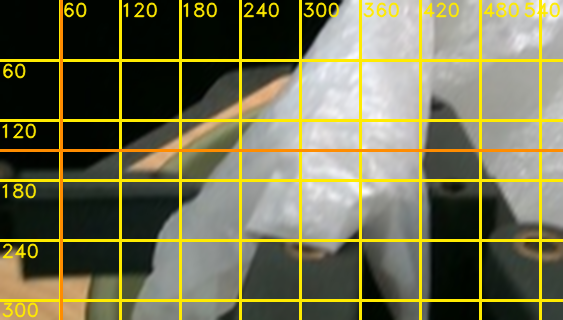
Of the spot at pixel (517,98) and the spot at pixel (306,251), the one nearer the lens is the spot at pixel (306,251).
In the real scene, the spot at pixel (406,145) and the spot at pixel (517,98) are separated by 8.5 cm, point to point.
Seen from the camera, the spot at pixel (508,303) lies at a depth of 6.5 cm.
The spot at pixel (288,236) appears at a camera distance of 7.4 cm.
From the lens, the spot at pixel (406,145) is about 8.4 cm away.
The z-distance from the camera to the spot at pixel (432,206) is 8.0 cm.
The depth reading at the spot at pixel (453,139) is 9.5 cm.
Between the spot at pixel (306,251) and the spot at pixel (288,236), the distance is 0.3 cm.
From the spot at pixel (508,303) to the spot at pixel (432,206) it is 1.8 cm.
